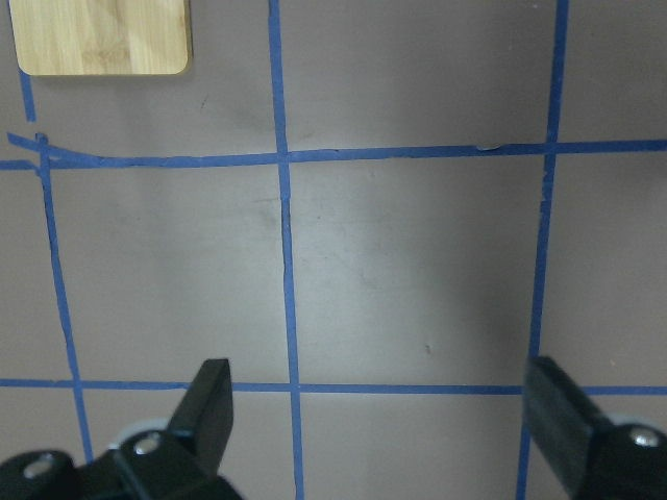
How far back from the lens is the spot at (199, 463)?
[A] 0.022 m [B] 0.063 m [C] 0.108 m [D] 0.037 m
[C] 0.108 m
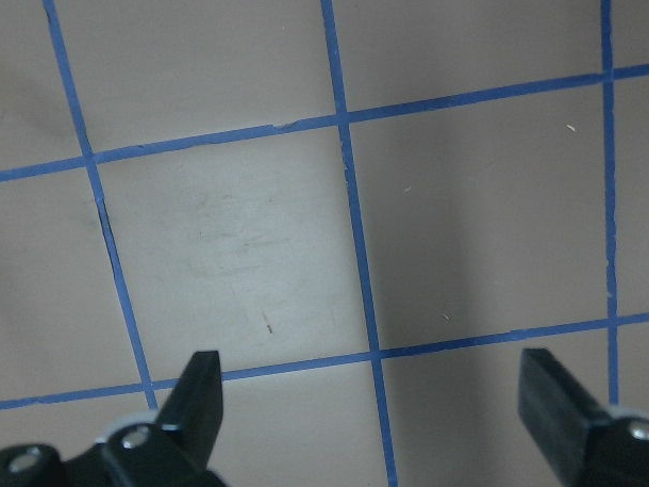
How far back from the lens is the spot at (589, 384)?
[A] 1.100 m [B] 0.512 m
[B] 0.512 m
